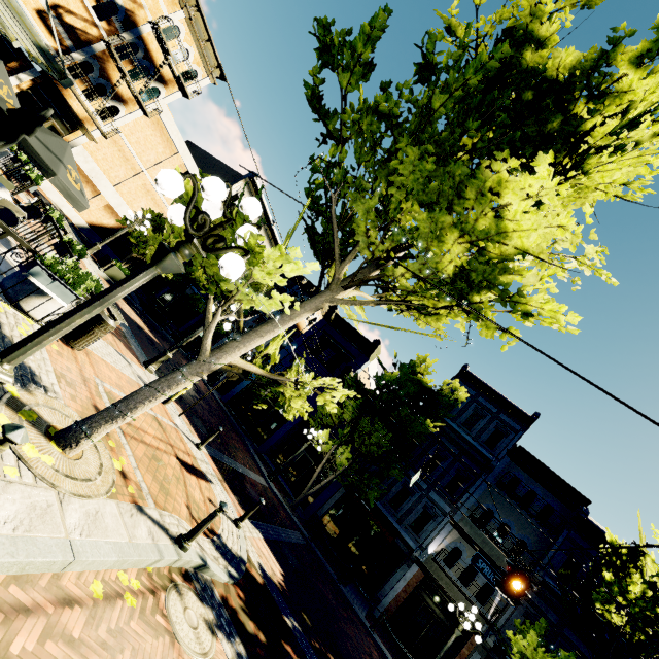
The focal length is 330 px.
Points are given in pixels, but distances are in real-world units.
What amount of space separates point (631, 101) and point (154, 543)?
8197 mm

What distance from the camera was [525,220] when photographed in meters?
3.55

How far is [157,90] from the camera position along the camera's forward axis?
18.8 meters

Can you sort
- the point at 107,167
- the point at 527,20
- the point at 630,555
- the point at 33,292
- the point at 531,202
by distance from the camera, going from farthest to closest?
the point at 107,167
the point at 630,555
the point at 33,292
the point at 527,20
the point at 531,202

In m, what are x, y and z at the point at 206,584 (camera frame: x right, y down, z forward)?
(-2.02, 4.18, 5.41)

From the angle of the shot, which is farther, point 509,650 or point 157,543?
point 509,650

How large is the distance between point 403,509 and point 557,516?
7.79 meters

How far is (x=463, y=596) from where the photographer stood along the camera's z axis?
16688 millimetres

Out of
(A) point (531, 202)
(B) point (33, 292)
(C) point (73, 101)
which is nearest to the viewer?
(A) point (531, 202)

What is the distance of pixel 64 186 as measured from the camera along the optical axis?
712cm

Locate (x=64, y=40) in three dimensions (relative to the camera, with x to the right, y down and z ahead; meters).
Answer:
(-12.42, -13.53, 15.43)

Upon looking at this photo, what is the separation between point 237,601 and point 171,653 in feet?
7.82

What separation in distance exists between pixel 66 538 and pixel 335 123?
546 cm

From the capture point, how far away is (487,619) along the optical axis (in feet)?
49.6

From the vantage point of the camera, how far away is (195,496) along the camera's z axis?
7.44 meters

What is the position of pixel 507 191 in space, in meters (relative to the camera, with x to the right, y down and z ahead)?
(1.90, -1.48, 3.52)

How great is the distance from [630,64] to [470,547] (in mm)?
20721

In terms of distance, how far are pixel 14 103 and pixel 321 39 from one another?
9401mm

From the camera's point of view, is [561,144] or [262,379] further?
[262,379]

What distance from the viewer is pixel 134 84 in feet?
58.8

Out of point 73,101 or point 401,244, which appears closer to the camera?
point 401,244

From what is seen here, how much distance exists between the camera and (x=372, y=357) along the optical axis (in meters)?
24.9

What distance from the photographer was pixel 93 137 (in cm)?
1778
